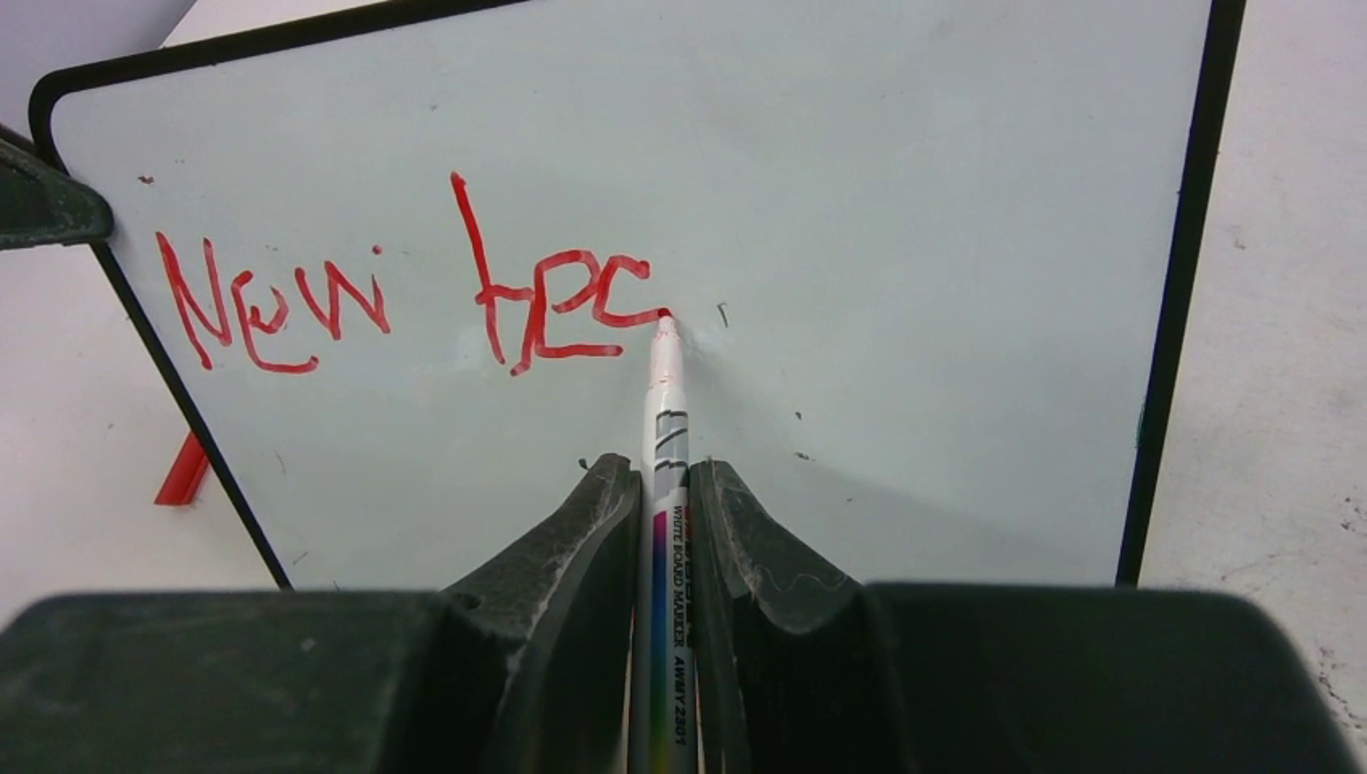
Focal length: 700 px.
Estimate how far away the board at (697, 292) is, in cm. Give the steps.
Real size: about 30.4 cm
Endpoints: (121, 296), (1188, 289)
Size in the image = sqrt((1188 - 121)^2 + (296 - 289)^2) = 1067 px
Depth = focal length * real size / size in the image = 700 * 30.4 / 1067 = 19.9 cm
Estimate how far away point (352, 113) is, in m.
0.179
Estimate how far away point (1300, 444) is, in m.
0.246
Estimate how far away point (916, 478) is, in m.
0.200
